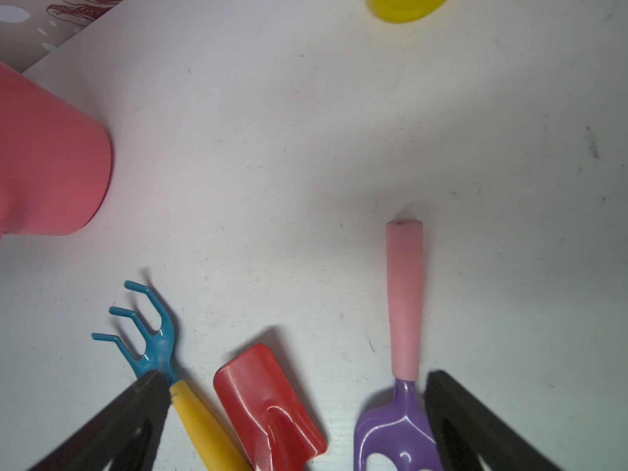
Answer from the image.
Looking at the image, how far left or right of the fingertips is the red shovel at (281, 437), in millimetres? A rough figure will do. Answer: 14 left
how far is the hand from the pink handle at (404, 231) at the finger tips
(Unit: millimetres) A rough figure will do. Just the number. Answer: 128
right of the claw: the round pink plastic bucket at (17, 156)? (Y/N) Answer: N
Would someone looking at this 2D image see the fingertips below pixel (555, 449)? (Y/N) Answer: N
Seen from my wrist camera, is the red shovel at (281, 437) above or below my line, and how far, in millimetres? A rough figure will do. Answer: 146 down
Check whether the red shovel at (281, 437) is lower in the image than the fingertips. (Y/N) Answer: Y
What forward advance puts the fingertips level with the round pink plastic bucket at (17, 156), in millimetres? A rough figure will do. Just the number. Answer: 190
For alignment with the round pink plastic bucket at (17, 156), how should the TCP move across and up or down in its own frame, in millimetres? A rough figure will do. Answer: 268 left, then 37 up
